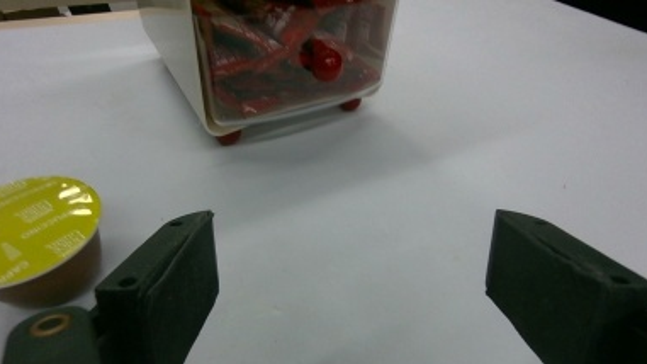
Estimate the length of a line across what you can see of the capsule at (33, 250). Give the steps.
Physical size ≈ 5.0 cm
Edges: (33, 179), (33, 307)
Size in pixels = 307 - 179 = 128 px
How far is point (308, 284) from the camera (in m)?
0.163
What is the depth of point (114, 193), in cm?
19.5
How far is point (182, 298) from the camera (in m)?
0.078
